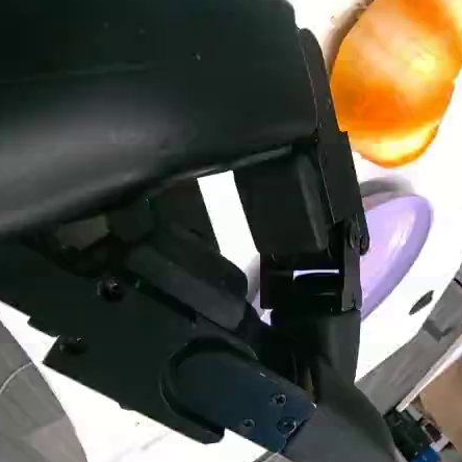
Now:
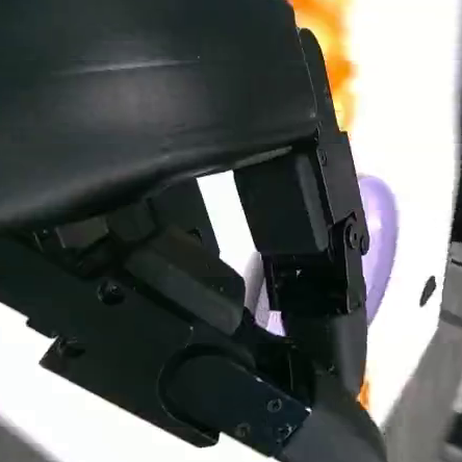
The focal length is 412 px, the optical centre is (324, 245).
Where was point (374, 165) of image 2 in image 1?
[427, 180]
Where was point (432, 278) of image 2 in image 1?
[430, 292]
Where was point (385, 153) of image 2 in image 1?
[443, 172]
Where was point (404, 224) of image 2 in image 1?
[429, 239]
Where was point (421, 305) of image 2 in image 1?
[410, 313]
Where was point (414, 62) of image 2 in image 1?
out of view
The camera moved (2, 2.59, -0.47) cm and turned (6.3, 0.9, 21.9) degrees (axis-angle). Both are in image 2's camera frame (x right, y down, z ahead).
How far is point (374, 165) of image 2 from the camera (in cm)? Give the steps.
Match in image 1: (427, 180)
Lens distortion: small
Corrected for the turn = (427, 180) rotated by (-6.3, -0.9, -21.9) degrees = (396, 193)
Disparity in y = 193 - 165 = 28 px
Pixels from centre = 193 - 245 = -52 px
Depth = (focal length × move down - pixels from centre × move ahead) / disparity = (412 × 2.59 - (-52) × (-0.47)) / 28 = (1067.08 - 24.44) / 28 = 1042.64 / 28 = 37.2 cm
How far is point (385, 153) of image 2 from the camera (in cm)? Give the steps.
Match in image 1: (443, 172)
Lens distortion: small
Corrected for the turn = (443, 172) rotated by (-6.3, -0.9, -21.9) degrees = (408, 180)
Disparity in y = 180 - 153 = 27 px
Pixels from centre = 180 - 245 = -65 px
Depth = (focal length × move down - pixels from centre × move ahead) / disparity = (412 × 2.59 - (-65) × (-0.47)) / 27 = (1067.08 - 30.55) / 27 = 1036.53 / 27 = 38.4 cm
